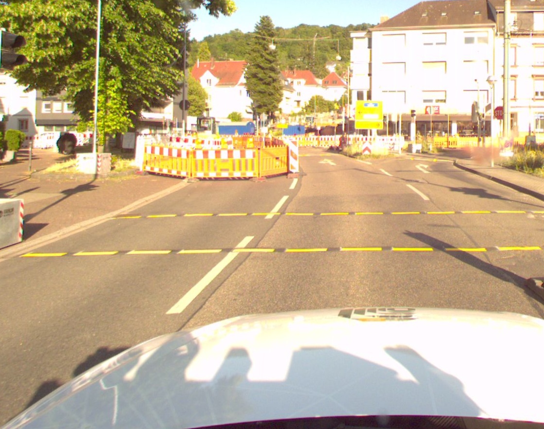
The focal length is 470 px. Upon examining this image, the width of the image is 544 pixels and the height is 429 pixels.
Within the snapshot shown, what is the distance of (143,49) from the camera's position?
58.3 ft

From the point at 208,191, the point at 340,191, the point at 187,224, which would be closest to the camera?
the point at 187,224

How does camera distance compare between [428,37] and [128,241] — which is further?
[428,37]

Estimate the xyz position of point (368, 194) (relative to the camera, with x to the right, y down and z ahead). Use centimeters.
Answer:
(238, -46, 1137)

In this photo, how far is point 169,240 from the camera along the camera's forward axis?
7454mm

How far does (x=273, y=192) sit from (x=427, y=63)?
3883cm

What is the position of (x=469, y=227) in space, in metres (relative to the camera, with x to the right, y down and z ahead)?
(3.09, 0.24, 7.08)

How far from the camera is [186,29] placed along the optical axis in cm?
2618

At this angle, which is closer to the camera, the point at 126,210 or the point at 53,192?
the point at 126,210

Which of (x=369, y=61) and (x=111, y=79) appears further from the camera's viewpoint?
(x=369, y=61)

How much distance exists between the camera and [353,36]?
47.9m

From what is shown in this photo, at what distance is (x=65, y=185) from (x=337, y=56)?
32.1 meters

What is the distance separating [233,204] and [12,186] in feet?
24.3

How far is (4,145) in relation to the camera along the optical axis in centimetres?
2363

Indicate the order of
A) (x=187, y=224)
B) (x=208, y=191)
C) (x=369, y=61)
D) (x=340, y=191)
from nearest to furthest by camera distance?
(x=187, y=224)
(x=340, y=191)
(x=208, y=191)
(x=369, y=61)

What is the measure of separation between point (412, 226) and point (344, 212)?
1.83m

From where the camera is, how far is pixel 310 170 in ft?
62.3

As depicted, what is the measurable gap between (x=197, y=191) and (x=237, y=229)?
5749 mm

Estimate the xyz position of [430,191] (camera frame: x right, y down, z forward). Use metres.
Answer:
(4.03, -0.51, 11.51)

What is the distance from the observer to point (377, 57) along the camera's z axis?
46.7 meters

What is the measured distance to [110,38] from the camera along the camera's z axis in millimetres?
17063

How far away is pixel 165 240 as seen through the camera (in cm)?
738

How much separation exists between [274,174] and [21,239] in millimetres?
9268
